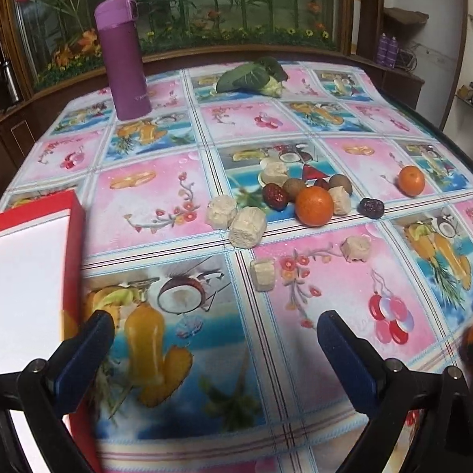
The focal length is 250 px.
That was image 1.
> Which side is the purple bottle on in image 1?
left
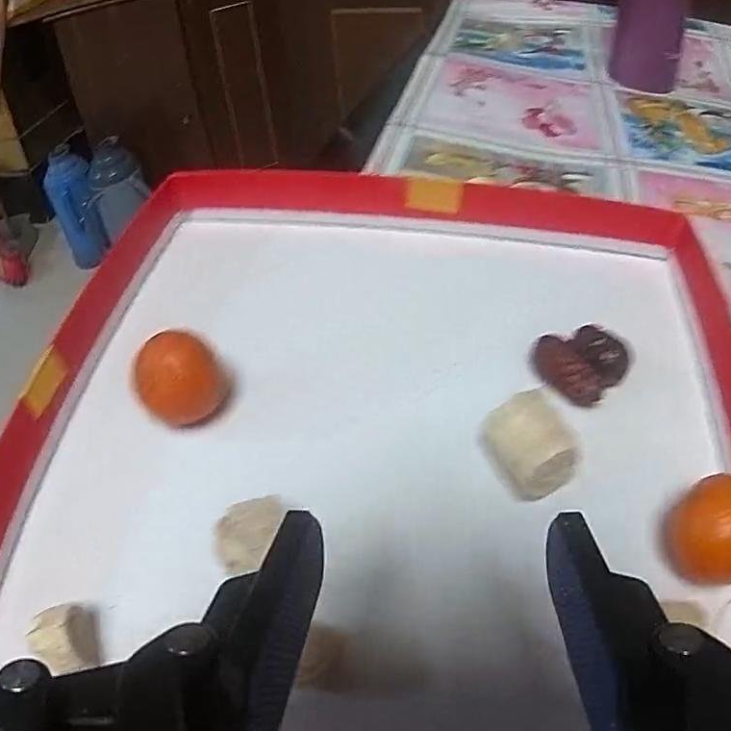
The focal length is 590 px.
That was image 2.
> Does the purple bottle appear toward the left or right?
right
